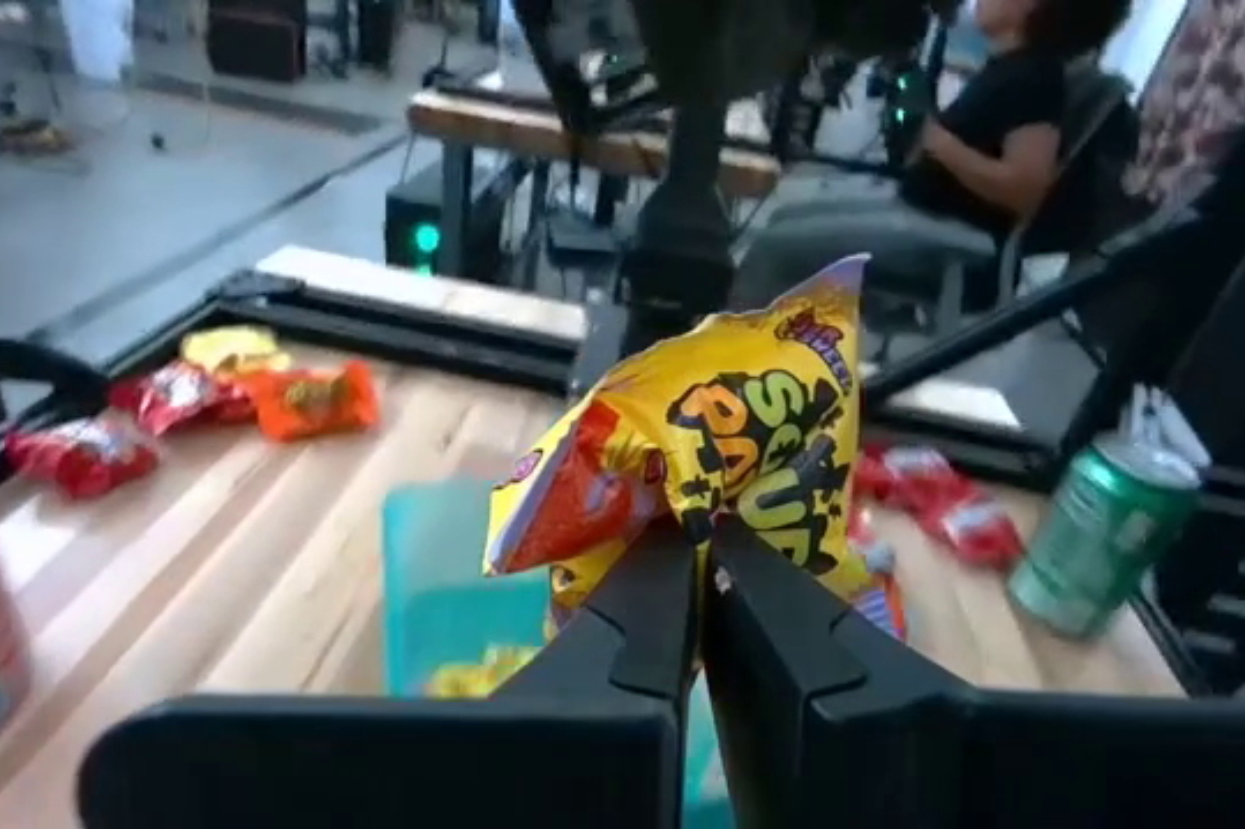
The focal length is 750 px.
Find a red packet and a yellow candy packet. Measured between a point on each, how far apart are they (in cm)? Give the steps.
Red packet: pixel (88, 453), depth ~ 43.9 cm
Yellow candy packet: pixel (710, 430), depth ~ 10.8 cm
Offset across the image ~ 33.3 cm
Depth offset = 43.9 - 10.8 = 33.1 cm
Straight-line distance = sqrt(offset across the image**2 + depth offset**2) = sqrt(33.3**2 + 33.1**2) = 47.0 cm
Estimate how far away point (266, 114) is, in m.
4.396
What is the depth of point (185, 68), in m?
4.983
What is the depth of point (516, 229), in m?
2.641
